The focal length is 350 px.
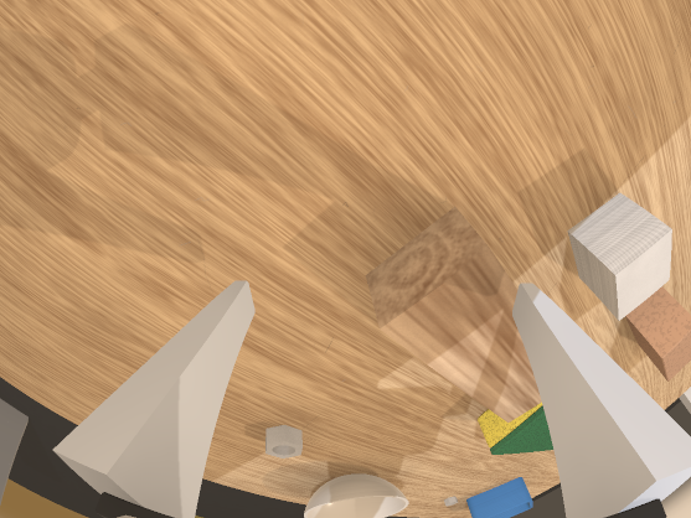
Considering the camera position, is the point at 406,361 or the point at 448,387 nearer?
the point at 406,361

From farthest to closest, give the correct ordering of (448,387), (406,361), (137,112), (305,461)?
(305,461), (448,387), (406,361), (137,112)

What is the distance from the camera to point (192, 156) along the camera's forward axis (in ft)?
0.40

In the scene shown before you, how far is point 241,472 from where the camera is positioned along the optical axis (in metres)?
0.27

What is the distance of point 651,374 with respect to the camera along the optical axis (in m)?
0.29

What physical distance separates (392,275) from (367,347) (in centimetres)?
5.9

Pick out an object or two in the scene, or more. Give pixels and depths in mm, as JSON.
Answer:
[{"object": "cube", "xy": [622, 254], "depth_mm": 127}, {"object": "block", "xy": [457, 314], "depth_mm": 131}, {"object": "tray", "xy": [500, 503], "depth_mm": 376}, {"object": "nut", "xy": [283, 438], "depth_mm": 214}, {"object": "bowl", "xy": [356, 507], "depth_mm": 307}, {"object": "box", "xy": [664, 332], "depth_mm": 172}]

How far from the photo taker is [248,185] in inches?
5.13

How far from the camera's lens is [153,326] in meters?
0.16

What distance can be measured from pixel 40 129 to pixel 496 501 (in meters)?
0.59

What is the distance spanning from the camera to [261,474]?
271 mm

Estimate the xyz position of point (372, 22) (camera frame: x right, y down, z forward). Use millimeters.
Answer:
(8, -81, 101)

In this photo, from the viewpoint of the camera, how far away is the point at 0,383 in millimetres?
1083

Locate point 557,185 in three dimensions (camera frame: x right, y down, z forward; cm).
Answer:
(10.0, -3.6, 14.3)

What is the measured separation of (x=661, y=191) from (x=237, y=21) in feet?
0.79

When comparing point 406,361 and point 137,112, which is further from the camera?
point 406,361

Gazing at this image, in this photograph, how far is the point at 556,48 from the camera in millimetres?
107

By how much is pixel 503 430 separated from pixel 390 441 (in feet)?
0.30
